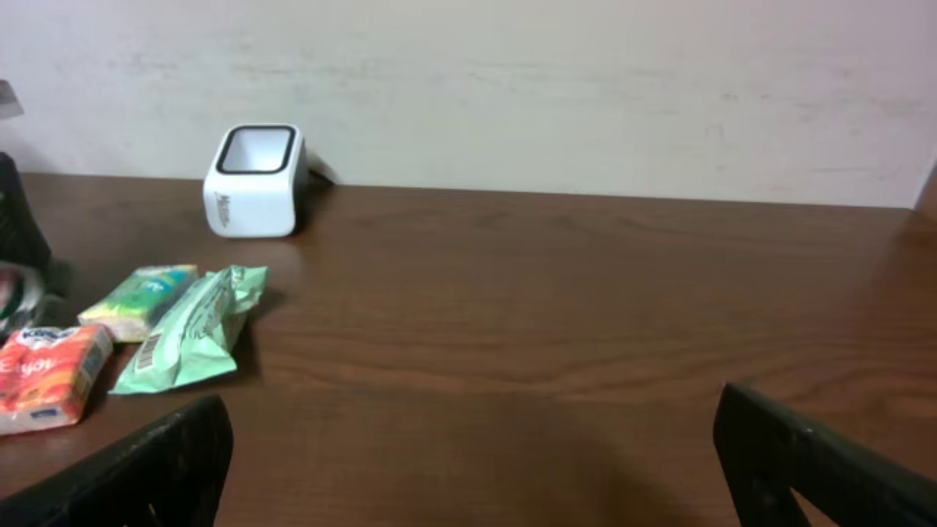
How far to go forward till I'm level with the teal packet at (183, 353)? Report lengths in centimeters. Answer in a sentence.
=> Projected onto the approach axis, the distance from the fingertips to the teal packet at (183, 353) comes to 17 cm.
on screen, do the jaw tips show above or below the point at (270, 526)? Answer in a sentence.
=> In the image, the jaw tips are above the point at (270, 526).
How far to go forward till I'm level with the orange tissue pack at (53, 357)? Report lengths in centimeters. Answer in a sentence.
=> Projected onto the approach axis, the distance from the fingertips to the orange tissue pack at (53, 357) comes to 17 cm.
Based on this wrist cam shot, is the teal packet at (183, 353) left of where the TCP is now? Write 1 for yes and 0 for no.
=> 1
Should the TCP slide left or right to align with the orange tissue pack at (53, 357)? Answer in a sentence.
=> Horizontally, the orange tissue pack at (53, 357) is offset from the gripper to the left.
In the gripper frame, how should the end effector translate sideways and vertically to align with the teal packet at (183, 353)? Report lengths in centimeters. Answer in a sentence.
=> The in-plane displacement from the gripper axis to the teal packet at (183, 353) amounts to 18 cm left and 11 cm down.
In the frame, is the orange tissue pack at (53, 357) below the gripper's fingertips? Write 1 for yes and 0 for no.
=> 0.
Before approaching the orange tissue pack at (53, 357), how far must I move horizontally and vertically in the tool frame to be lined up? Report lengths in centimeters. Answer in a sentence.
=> In the gripper's frame, pointing the fingers straight at the orange tissue pack at (53, 357) calls for a shift of 26 cm left and 11 cm down.
